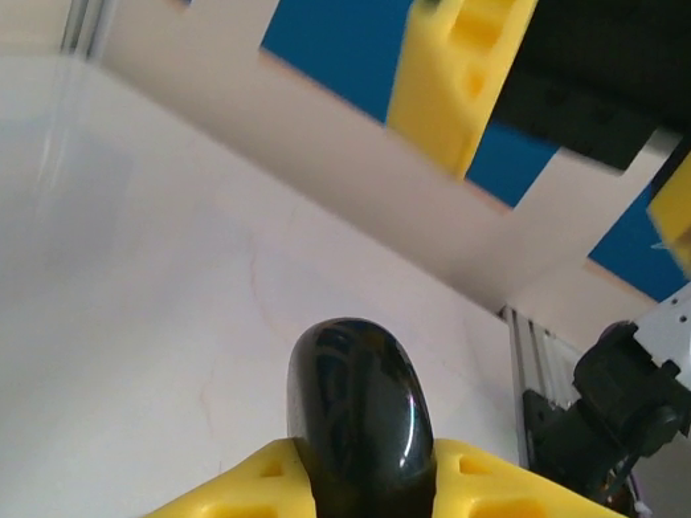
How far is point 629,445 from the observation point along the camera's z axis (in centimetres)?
41.7

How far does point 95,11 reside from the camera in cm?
74.4

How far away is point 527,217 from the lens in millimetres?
722

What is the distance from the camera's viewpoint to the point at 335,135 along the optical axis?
0.742 meters

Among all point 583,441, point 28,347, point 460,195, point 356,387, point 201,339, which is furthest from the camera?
point 460,195

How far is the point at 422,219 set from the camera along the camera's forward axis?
0.755 metres

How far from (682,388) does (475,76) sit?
1.296 ft

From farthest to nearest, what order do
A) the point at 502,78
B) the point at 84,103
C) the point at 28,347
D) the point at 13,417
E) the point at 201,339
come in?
the point at 84,103, the point at 201,339, the point at 28,347, the point at 13,417, the point at 502,78

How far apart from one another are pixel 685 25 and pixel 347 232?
0.560 metres

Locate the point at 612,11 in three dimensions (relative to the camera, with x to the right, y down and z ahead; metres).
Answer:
(0.076, -0.071, 0.147)

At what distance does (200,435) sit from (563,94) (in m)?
0.278

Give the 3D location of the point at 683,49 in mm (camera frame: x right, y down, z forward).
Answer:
(97, -60, 146)

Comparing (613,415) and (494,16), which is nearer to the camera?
(494,16)

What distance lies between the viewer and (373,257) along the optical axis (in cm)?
67.4

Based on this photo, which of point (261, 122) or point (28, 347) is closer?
point (28, 347)

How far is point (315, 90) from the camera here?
0.728 m

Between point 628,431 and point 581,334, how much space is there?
14.74 inches

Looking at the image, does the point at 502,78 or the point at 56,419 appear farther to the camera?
the point at 56,419

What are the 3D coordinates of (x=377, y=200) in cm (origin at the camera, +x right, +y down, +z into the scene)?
(4.8, -8.4, 76.0)

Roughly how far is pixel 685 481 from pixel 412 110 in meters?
0.685

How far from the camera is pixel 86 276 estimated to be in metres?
0.392

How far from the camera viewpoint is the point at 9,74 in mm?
589

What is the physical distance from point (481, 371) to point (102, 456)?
403 millimetres
